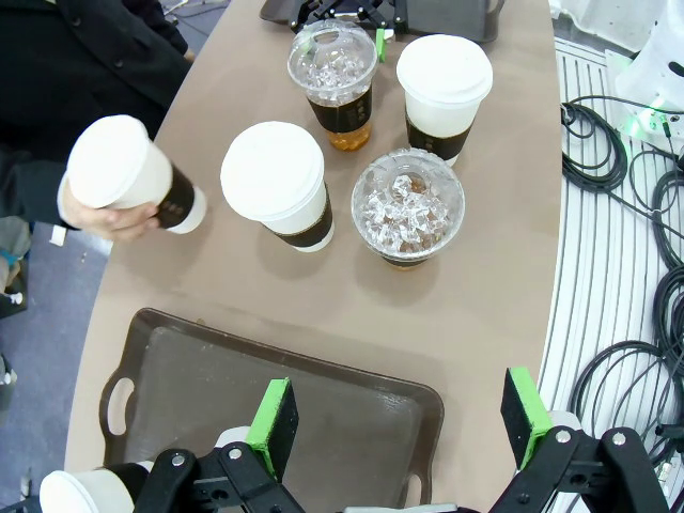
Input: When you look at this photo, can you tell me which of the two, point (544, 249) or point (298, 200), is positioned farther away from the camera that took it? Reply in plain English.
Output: Looks like point (544, 249).
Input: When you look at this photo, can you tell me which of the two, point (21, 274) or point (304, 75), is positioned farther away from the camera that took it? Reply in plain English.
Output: Looks like point (21, 274).
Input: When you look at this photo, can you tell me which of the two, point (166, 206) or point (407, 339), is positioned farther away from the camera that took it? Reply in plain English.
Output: Looks like point (407, 339).
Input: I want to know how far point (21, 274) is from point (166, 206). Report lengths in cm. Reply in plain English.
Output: That's roughly 194.7 centimetres.
